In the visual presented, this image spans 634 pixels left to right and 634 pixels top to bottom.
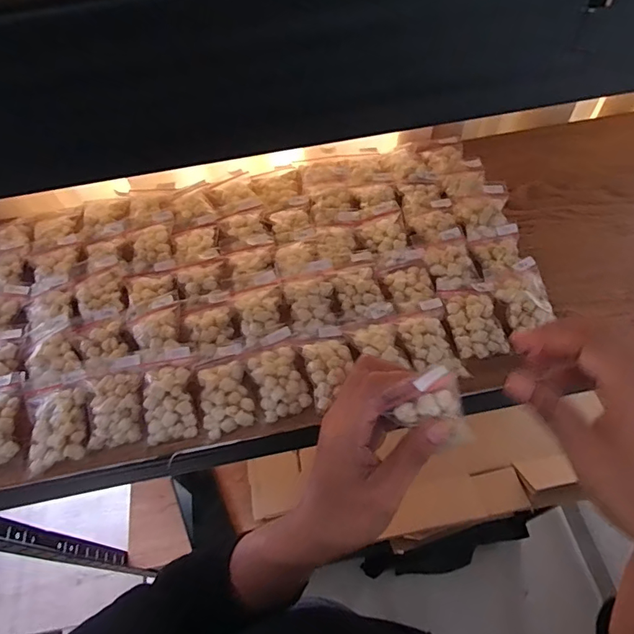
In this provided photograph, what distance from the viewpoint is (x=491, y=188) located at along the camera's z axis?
432mm

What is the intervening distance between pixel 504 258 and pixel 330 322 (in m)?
0.16

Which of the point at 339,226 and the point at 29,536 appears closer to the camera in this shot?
the point at 339,226

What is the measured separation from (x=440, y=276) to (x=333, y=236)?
105 millimetres

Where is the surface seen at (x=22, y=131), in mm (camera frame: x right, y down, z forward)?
(-79, -50, 122)

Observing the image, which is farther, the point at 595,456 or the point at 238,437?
the point at 238,437

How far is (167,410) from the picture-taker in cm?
33.8

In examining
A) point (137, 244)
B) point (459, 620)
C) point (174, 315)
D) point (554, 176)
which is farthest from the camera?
point (459, 620)

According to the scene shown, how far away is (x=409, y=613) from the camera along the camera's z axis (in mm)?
1344

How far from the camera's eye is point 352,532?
0.27m

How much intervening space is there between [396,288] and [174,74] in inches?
11.73

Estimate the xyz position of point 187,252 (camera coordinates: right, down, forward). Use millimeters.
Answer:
(-120, -60, 421)

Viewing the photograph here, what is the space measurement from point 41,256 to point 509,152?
48.4cm

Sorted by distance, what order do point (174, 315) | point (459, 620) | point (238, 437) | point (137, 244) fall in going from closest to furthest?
point (238, 437) → point (174, 315) → point (137, 244) → point (459, 620)

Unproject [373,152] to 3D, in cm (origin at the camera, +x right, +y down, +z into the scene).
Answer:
(6.2, -17.9, 49.4)

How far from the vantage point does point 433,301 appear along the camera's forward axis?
377mm

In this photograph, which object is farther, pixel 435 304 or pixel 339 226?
pixel 339 226

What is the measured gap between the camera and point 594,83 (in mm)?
140

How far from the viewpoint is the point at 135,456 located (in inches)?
13.29

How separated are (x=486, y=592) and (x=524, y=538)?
0.673ft

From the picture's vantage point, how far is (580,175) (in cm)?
47.5

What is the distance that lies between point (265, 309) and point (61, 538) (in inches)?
17.48

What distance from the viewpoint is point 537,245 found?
16.99 inches
